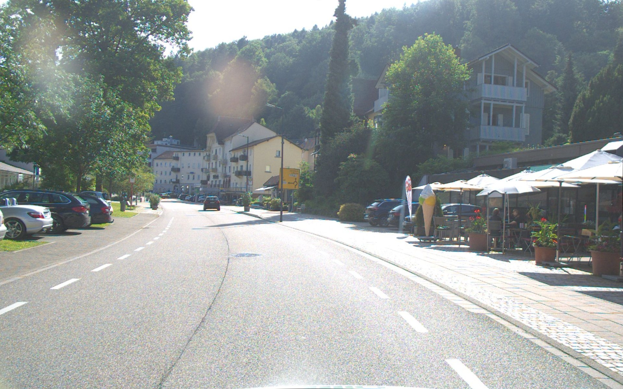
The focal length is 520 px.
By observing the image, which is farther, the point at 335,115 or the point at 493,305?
the point at 335,115

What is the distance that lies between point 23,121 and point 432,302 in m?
11.9

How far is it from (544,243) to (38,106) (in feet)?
46.6

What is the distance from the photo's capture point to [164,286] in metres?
8.78

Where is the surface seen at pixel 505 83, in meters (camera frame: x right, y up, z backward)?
(16.24, 8.82, -44.97)

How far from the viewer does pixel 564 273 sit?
1129 centimetres

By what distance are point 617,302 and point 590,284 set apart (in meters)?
1.78

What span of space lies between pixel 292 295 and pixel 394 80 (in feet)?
119

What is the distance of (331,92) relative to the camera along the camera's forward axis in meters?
53.5

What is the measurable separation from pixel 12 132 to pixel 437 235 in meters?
16.7

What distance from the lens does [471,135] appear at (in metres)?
43.7

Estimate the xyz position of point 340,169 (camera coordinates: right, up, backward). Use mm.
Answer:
(1993, 1764, -44530)

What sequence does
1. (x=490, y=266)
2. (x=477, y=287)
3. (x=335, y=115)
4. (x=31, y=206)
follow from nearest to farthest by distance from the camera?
(x=477, y=287)
(x=490, y=266)
(x=31, y=206)
(x=335, y=115)

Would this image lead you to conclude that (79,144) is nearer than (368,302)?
No

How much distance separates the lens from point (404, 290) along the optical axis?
8508 millimetres

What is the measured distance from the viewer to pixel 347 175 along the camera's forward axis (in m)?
40.7

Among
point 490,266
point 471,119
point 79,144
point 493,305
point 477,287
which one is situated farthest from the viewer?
point 471,119

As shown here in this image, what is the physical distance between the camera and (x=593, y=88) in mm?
40179

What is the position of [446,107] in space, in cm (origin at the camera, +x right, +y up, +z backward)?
(1088, 668, -4372)

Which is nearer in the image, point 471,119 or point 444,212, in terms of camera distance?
point 444,212

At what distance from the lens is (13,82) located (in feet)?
44.1

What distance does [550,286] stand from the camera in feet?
30.7

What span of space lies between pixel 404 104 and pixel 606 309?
35318mm
